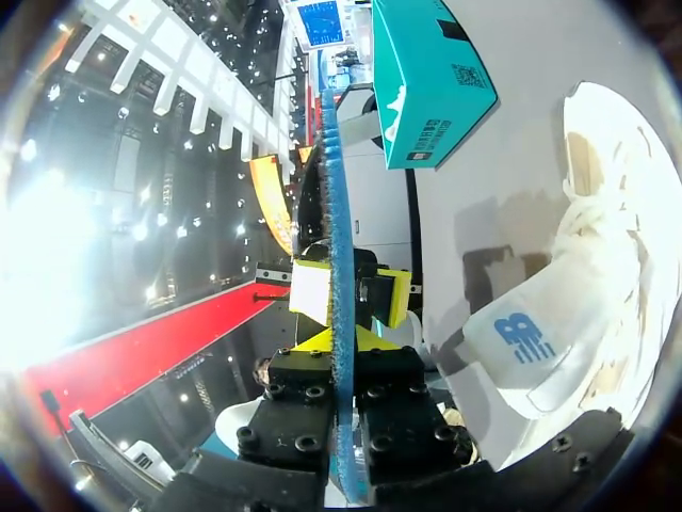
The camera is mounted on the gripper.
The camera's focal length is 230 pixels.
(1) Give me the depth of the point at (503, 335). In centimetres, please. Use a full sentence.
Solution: In this image, the depth of the point at (503, 335) is roughly 6.2 centimetres.
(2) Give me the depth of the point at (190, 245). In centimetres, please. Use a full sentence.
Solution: In this image, the depth of the point at (190, 245) is roughly 434.7 centimetres.
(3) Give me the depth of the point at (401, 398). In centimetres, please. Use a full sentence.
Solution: In this image, the depth of the point at (401, 398) is roughly 6.2 centimetres.
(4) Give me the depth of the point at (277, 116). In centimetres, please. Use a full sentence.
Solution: In this image, the depth of the point at (277, 116) is roughly 637.4 centimetres.
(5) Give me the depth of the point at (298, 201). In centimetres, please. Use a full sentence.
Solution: In this image, the depth of the point at (298, 201) is roughly 262.8 centimetres.
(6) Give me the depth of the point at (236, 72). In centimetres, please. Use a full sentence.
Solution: In this image, the depth of the point at (236, 72) is roughly 499.2 centimetres.
